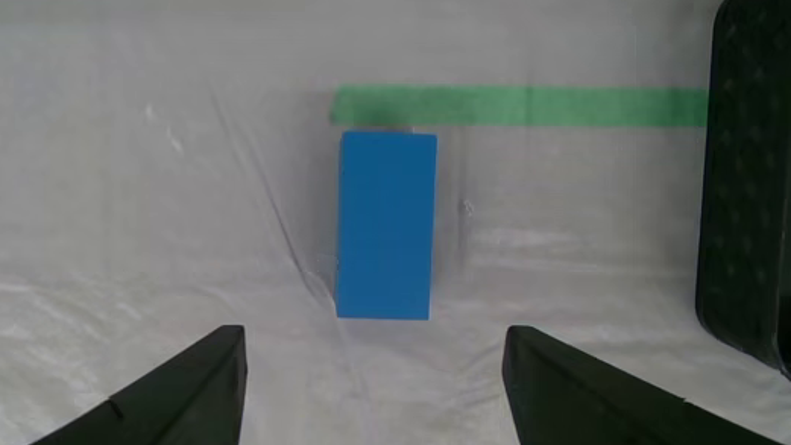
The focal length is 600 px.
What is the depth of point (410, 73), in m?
0.279
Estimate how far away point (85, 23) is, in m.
0.279
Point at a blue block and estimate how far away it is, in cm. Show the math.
Pixel: (387, 172)
Edge pixels: (383, 318), (389, 133)
Apparent size = √((389 − 383)² + (318 − 133)²) = 185 px
True size ≈ 7.9 cm
Distance from the camera = focal length × true size / apparent size = 600 × 7.9 / 185 = 25.6 cm
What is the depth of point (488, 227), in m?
0.290
